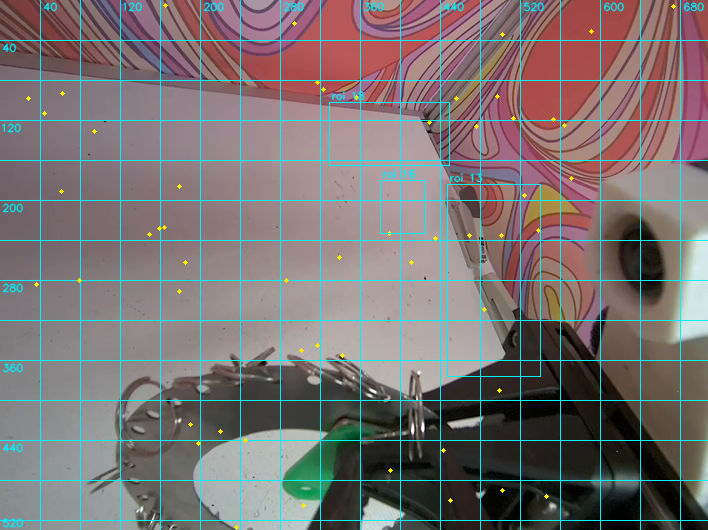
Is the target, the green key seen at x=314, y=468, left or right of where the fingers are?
left
